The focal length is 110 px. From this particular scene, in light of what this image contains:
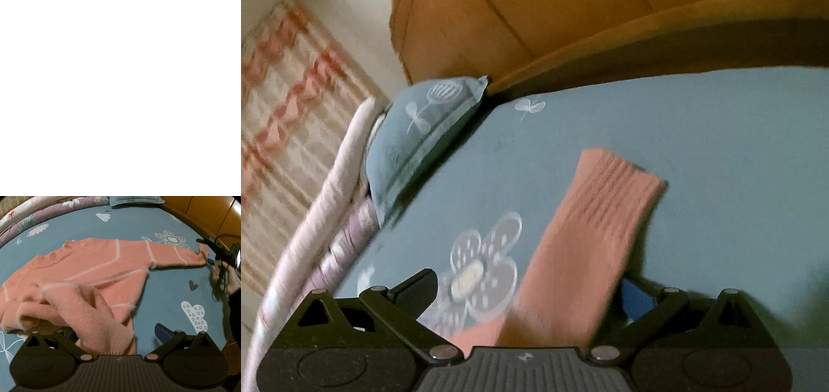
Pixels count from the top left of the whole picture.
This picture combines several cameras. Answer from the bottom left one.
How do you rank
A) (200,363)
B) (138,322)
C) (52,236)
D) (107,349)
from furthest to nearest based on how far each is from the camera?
(52,236)
(138,322)
(107,349)
(200,363)

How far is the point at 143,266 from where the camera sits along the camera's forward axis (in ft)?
0.92

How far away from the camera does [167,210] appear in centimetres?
58.6

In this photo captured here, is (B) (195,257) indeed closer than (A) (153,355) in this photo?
No

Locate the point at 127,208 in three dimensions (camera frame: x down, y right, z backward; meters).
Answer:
(-0.571, 0.053, -0.548)

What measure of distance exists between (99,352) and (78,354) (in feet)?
0.21

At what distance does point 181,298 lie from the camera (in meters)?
0.26

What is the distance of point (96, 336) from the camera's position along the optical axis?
0.392ft

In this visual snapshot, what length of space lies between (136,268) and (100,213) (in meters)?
0.47

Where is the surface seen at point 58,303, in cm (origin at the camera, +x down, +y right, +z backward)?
(0.7, -7.3, -12.1)

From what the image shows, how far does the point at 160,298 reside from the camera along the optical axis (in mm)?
254

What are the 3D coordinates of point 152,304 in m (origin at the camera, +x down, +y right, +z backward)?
(0.015, 0.074, -0.245)

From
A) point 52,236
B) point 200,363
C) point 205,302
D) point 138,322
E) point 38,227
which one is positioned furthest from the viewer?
point 38,227

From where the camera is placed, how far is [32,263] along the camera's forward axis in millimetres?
279

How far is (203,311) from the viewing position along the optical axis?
244 mm

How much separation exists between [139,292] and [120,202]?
64.8cm

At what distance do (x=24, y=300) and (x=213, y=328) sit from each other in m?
0.44

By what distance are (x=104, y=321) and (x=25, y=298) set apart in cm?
14.5

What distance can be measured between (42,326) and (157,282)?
0.29 metres

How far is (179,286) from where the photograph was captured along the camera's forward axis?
276 millimetres

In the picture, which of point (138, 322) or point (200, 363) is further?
point (138, 322)

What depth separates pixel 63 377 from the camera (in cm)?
3.9

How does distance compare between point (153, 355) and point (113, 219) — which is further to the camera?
point (113, 219)
